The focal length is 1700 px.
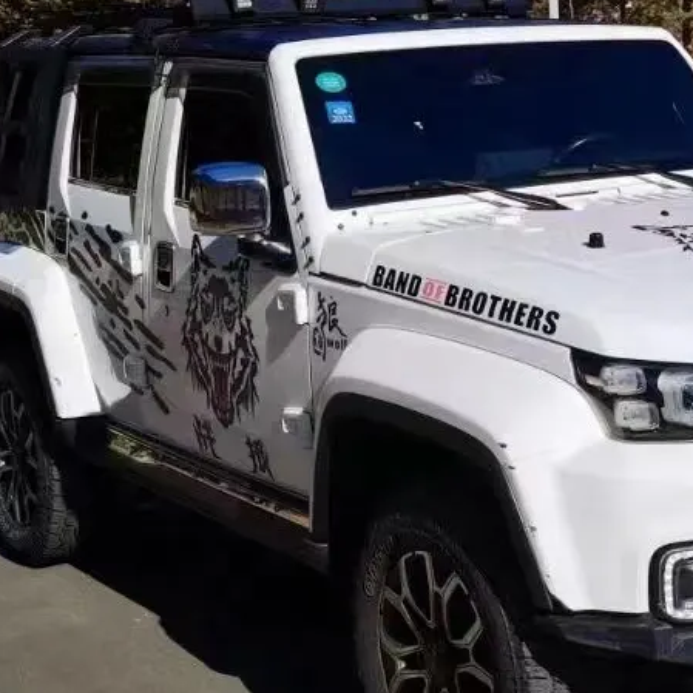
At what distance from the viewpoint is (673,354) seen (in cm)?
352

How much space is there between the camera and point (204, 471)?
5210 mm

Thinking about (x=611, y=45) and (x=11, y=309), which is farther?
(x=11, y=309)

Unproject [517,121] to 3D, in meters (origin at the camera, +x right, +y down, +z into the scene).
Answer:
(0.51, -0.67, 5.02)

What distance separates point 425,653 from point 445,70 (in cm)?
182

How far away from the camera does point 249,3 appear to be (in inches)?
223

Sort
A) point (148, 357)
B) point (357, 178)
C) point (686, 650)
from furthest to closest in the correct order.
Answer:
point (148, 357), point (357, 178), point (686, 650)

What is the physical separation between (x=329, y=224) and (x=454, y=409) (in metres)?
0.99

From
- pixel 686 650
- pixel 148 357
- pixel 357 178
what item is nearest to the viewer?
pixel 686 650

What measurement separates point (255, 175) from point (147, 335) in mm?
1116

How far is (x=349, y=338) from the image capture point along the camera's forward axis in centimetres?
433

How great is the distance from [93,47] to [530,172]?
6.52ft

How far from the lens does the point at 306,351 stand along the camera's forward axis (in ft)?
14.9

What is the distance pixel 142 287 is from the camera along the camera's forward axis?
5.54 meters

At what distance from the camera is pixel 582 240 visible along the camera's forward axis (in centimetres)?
429

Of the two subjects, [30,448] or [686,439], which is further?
[30,448]

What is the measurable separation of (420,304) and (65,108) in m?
2.60

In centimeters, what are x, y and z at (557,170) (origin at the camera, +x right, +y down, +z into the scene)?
(62, -52, 496)

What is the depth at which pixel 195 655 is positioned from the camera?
18.4 ft

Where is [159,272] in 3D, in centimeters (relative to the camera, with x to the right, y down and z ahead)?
(-58, -23, 541)

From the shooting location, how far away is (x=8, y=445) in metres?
6.73

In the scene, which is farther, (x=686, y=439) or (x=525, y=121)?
(x=525, y=121)

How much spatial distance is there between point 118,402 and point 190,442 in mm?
631
